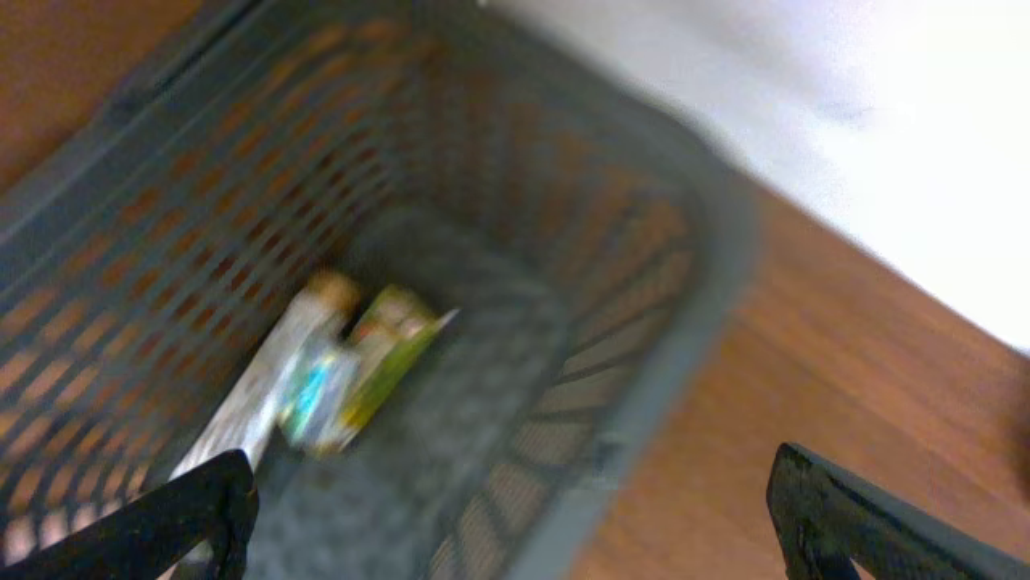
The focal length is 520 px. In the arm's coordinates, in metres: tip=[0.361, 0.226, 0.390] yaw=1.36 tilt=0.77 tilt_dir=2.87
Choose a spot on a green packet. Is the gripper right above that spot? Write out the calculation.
Green packet: at (398, 327)
Where the gripper would land: (490, 464)
Gap right in the image ~ -0.078 m
Gap up in the image ~ 0.108 m
Image right, in the arm's axes = (cos(yaw), sin(yaw)) = (cos(1.36), sin(1.36)) = (0.209, 0.978)
Image up, in the arm's axes = (-sin(yaw), cos(yaw)) = (-0.978, 0.209)
Move = gap right * image right + gap up * image up = -0.078 * (0.209, 0.978) + 0.108 * (-0.978, 0.209) = (-0.122, -0.054) m
Target = tip + move = (0.361, 0.226) + (-0.122, -0.054) = (0.239, 0.172) m
Length of the move = sqrt((-0.122)**2 + (-0.054)**2) = 0.133 m
Lined up (within 0.02 m)? 0.133 >= 0.02, so no
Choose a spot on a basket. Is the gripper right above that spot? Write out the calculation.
Basket: at (374, 137)
Where the gripper would land: (490, 464)
Gap right in the image ~ -0.097 m
Gap up in the image ~ 0.243 m
Image right, in the arm's axes = (cos(yaw), sin(yaw)) = (cos(1.36), sin(1.36)) = (0.209, 0.978)
Image up, in the arm's axes = (-sin(yaw), cos(yaw)) = (-0.978, 0.209)
Move = gap right * image right + gap up * image up = -0.097 * (0.209, 0.978) + 0.243 * (-0.978, 0.209) = (-0.258, -0.044) m
Target = tip + move = (0.361, 0.226) + (-0.258, -0.044) = (0.103, 0.182) m
Length of the move = sqrt((-0.258)**2 + (-0.044)**2) = 0.262 m
Lined up (within 0.02 m)? 0.262 >= 0.02, so no
